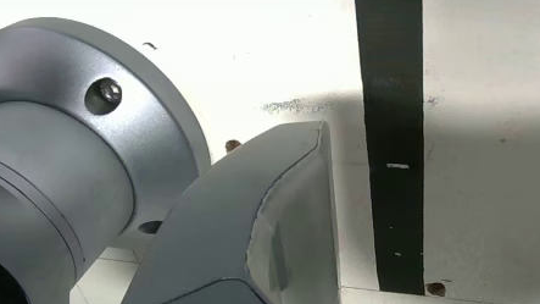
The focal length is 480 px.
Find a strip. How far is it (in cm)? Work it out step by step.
Position in the image: (395, 110)
Edges: (364, 106), (422, 105)
Size in the image = sqrt((422 - 364)^2 + (106 - 105)^2) = 58 px
True size ≈ 1.9 cm
Depth = focal length * true size / size in the image = 480 * 1.9 / 58 = 15.7 cm
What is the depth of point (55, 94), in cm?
16.1
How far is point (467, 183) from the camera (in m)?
0.171
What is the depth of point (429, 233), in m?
0.188
